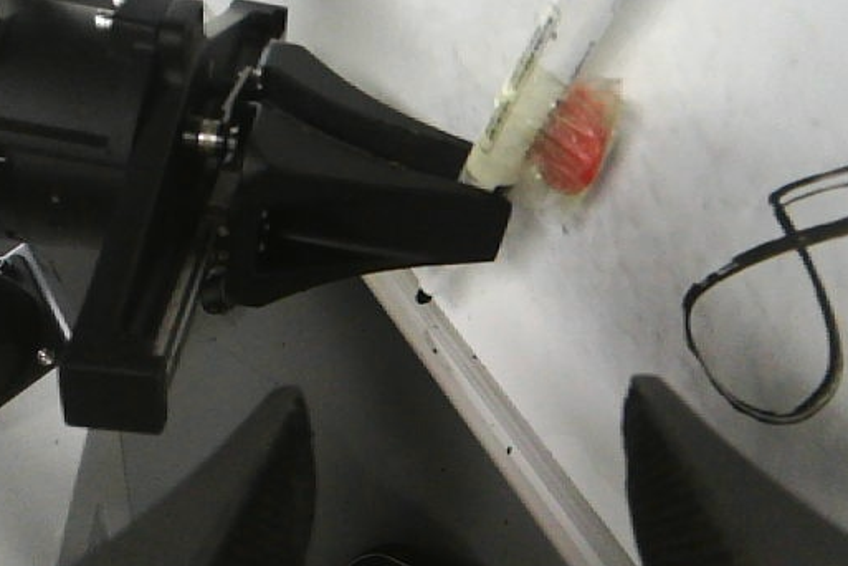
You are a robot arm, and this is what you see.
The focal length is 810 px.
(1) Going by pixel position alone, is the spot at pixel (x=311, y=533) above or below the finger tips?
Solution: below
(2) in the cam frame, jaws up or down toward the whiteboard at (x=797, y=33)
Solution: up
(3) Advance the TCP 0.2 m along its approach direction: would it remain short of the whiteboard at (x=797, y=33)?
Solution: no
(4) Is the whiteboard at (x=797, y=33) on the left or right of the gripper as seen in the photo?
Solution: right
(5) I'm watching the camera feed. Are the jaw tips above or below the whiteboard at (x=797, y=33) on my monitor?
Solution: below
